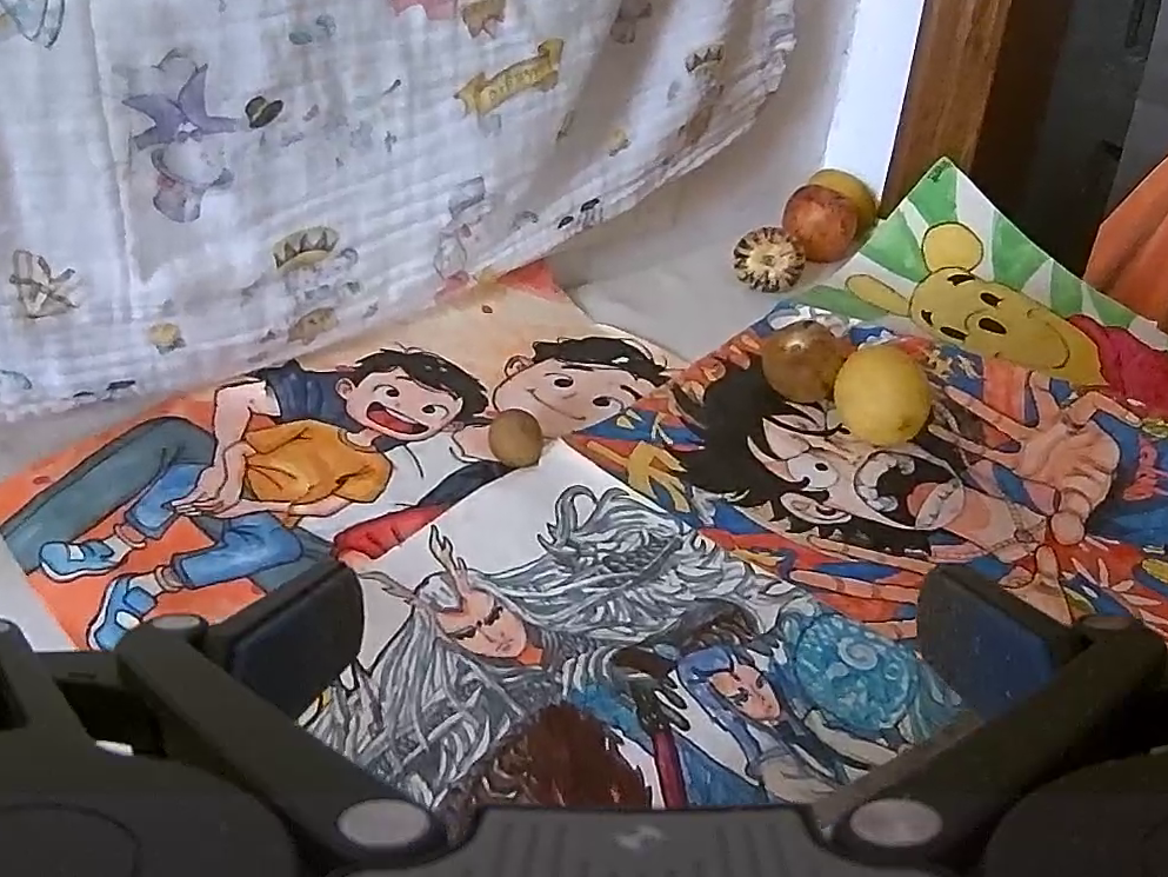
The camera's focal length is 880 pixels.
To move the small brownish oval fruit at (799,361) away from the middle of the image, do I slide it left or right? Right.
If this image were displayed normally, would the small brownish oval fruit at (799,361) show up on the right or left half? Right.
